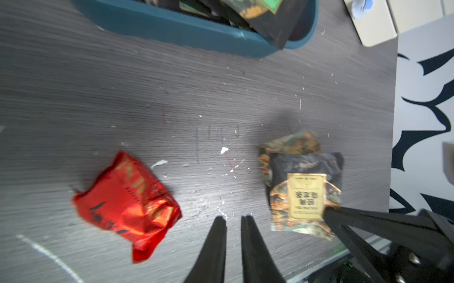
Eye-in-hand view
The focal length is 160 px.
Input: Looking through the gripper camera, what's the vertical distance between the gripper's aim line and the storage box at (x=172, y=26)?
1: up: 105 mm
2: down: 105 mm
Output: 1
Input: 20 mm forward along the gripper axis — would that still leave it short of the crumpled red tea bag at (x=128, y=203)?
1: No
2: Yes
Output: 2
Input: The crumpled red tea bag at (x=128, y=203) right of the gripper?
1: Yes
2: No
Output: 2
